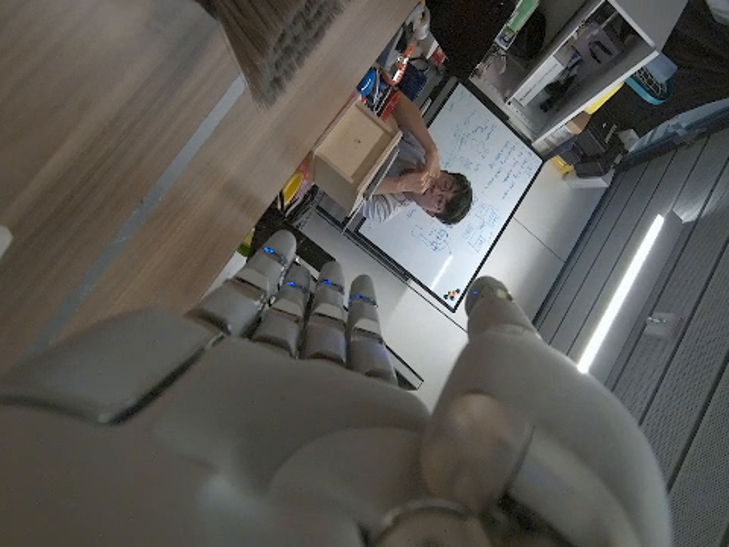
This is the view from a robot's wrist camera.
Q: Seen from the camera, which is farther off, point 105,60 or point 631,120?
A: point 631,120
Q: Seen from the camera, which is farther off, point 40,183 or point 526,60?
A: point 526,60
Q: Seen from the camera, which is farther off, point 582,336 or point 240,53?
A: point 582,336
Q: Quick one: depth of point 697,63? Use metres.
A: That's 1.66 m.
Q: How far is point 582,336 from point 40,183? Use metres.
A: I get 2.27 m.
Q: How far from point 631,120 is point 697,63? Use metres.
A: It's about 0.40 m.
Q: Point 526,60 is how far from point 240,53? Use metres.
A: It's about 2.47 m.
